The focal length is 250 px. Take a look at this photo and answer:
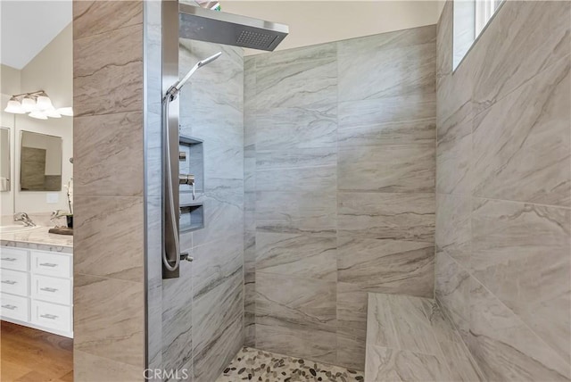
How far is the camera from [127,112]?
106 cm

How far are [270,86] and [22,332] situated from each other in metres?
3.01

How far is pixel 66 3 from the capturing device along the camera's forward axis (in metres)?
2.26

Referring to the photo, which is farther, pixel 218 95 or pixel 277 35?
pixel 218 95

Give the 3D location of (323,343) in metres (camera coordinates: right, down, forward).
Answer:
(0.28, 1.11, 1.79)

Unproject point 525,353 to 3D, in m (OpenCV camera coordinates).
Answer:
(0.61, 0.41, 0.62)

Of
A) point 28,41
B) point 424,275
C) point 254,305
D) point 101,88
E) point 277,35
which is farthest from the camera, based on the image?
point 28,41

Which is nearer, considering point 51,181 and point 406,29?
point 406,29

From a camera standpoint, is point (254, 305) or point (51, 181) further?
point (51, 181)

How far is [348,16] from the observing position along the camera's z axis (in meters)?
1.68

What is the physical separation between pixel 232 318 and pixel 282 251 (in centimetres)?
61

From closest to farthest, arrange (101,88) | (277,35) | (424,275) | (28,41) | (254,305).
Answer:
1. (101,88)
2. (277,35)
3. (424,275)
4. (254,305)
5. (28,41)

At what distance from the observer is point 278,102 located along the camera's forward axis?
1.87 meters

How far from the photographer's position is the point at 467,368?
3.00 ft

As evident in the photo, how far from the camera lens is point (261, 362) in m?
1.82

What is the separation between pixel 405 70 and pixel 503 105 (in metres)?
0.98

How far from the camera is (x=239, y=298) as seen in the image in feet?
6.33

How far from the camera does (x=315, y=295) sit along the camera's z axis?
71.3 inches

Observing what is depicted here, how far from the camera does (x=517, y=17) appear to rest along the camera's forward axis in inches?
27.7

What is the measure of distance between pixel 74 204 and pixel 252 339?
1.57m

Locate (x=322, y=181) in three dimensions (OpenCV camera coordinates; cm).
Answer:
(27, -7, 179)

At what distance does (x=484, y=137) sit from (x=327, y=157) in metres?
0.97

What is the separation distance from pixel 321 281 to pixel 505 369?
1.15 meters
